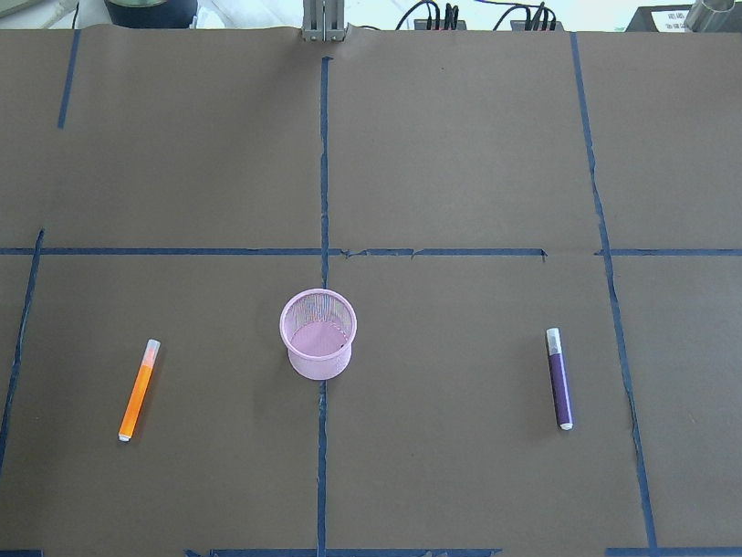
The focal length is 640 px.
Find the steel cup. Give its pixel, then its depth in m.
(701, 17), 1.081 m
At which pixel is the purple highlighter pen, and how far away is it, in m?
(560, 388), 0.824 m
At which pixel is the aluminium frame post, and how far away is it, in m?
(323, 20), 0.990 m
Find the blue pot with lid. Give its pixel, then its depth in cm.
(137, 14), 109.9 cm
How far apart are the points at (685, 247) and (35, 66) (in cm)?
102.3
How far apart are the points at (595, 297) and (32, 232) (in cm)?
79.0
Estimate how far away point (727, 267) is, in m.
0.894
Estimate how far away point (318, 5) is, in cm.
96.7
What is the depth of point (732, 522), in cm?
77.4
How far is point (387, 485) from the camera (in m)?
0.789
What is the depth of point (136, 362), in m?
0.840
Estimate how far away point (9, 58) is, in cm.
101.7
